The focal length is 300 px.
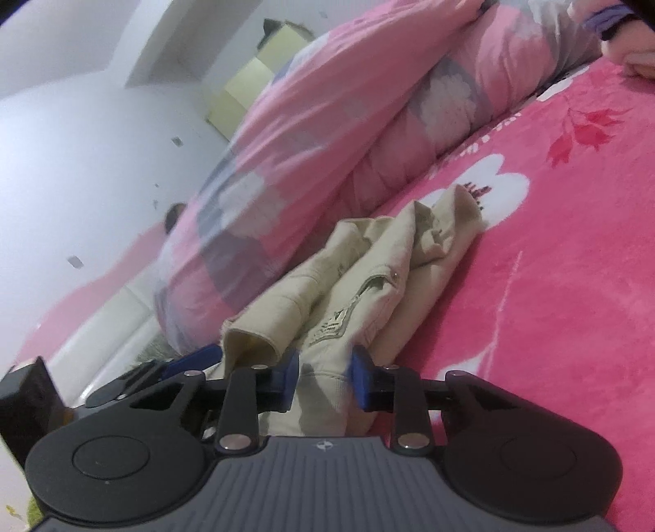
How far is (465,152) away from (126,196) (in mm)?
1720

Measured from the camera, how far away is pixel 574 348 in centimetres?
9.6

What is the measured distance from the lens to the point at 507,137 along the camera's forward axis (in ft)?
1.128

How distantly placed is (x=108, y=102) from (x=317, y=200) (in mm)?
2206

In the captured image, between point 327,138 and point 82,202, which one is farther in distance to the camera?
point 82,202

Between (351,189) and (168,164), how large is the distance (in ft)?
5.665

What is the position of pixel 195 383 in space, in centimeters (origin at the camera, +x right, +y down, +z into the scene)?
(-3.8, 3.0, 8.0)

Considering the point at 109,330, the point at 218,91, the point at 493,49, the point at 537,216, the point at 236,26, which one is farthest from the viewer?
the point at 218,91

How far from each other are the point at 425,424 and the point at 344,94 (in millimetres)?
487

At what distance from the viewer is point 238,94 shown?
1934mm

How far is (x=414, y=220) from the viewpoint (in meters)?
0.216

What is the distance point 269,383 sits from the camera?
90 millimetres

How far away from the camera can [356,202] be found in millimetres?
584

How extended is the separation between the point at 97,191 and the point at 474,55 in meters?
1.789

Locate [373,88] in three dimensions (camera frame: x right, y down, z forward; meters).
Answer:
(0.077, -0.310, 0.420)

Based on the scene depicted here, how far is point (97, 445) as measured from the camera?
0.043m

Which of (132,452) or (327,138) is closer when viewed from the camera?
(132,452)

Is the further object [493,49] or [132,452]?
[493,49]

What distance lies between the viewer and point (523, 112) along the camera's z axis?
0.358m

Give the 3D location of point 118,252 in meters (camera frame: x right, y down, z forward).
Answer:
(-1.042, -0.137, 1.275)

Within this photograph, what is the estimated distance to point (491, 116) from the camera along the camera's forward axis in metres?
0.420

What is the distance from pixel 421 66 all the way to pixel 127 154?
6.154 feet

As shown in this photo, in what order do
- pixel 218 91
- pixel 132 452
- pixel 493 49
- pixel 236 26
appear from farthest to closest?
pixel 218 91
pixel 236 26
pixel 493 49
pixel 132 452
